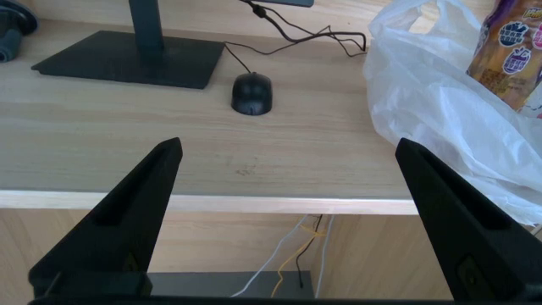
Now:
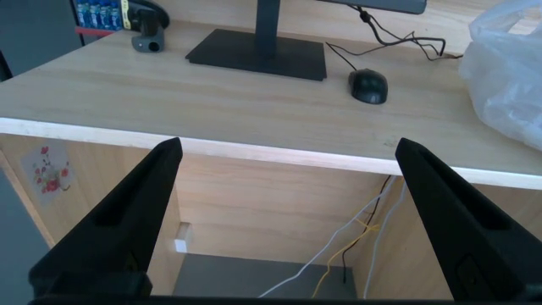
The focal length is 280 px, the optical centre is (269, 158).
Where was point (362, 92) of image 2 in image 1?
[241, 102]
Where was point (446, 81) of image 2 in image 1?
[358, 80]
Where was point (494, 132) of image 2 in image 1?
[388, 143]
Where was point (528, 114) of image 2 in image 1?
[408, 125]
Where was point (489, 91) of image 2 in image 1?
[376, 96]
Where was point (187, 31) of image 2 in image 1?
[65, 34]
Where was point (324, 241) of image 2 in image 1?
[275, 248]
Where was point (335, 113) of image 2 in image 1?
[198, 131]
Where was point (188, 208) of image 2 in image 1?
hidden
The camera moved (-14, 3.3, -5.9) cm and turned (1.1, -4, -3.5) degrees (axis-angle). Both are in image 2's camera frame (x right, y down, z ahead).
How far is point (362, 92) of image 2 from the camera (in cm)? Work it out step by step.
In image 1: (241, 102)
Lens distortion: small
With the camera's turn undone = (241, 102) rotated by (-1.1, 4, 3.5) degrees = (264, 107)
Disparity in x = 264 - 362 = -98 px
Pixels from centre = 264 - 269 = -5 px
Depth = (focal length * move right - pixels from centre * move ahead) / disparity = (280 * (-14) - (-5) * (-5.9)) / (-98) = (-3920 - 29.5) / (-98) = -3949.5 / (-98) = 40.3 cm
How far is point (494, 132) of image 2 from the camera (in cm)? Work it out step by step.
In image 1: (388, 143)
Lens distortion: small
With the camera's turn undone = (388, 143) rotated by (-1.1, 4, 3.5) degrees = (412, 156)
Disparity in x = 412 - 494 = -82 px
Pixels from centre = 412 - 269 = 143 px
Depth = (focal length * move right - pixels from centre * move ahead) / disparity = (280 * (-14) - 143 * (-5.9)) / (-82) = (-3920 - (-843.7)) / (-82) = -3076.3 / (-82) = 37.5 cm
